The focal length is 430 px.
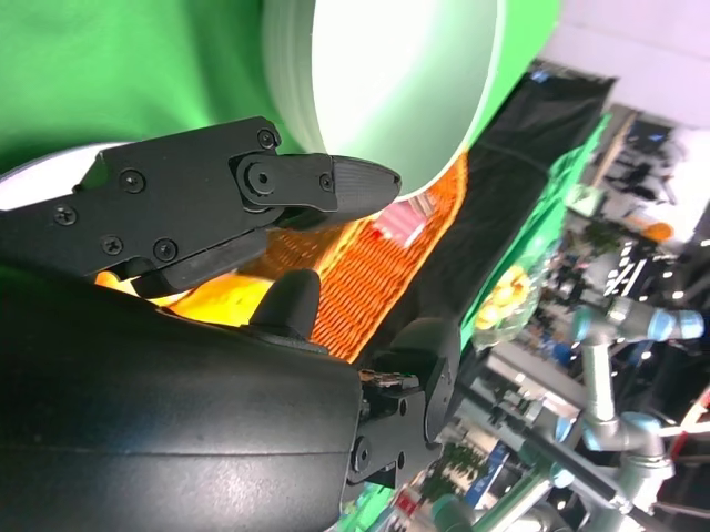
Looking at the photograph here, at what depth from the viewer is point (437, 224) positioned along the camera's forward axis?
0.524m

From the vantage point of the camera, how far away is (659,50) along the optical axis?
6.888ft

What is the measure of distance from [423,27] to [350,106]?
85mm

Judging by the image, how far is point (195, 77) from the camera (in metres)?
0.264

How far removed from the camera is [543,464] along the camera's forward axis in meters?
1.332

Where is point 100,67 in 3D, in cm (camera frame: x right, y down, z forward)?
(-13.4, -10.1, 21.8)

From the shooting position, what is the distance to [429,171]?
1.094 ft

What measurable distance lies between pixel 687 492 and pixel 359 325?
5.309 meters

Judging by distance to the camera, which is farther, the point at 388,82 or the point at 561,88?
the point at 561,88

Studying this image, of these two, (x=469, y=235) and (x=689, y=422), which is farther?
(x=689, y=422)

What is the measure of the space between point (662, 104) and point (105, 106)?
2.872 metres

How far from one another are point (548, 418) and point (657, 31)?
75.63 inches

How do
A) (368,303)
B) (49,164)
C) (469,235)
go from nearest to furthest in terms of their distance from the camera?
(49,164)
(368,303)
(469,235)

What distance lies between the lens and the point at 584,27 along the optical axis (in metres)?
2.235

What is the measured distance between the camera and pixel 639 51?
216.6cm

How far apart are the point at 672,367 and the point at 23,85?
5754 millimetres

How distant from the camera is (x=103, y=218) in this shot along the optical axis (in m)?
0.083

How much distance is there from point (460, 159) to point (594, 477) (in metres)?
0.662

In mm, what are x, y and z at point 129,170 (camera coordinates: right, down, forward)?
(-48, -19, 87)

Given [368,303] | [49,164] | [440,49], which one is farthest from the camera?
[368,303]

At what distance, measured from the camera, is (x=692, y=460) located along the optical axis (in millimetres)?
4259

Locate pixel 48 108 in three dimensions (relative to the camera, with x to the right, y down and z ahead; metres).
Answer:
(-0.153, -0.077, 0.207)

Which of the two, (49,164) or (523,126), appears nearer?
(49,164)
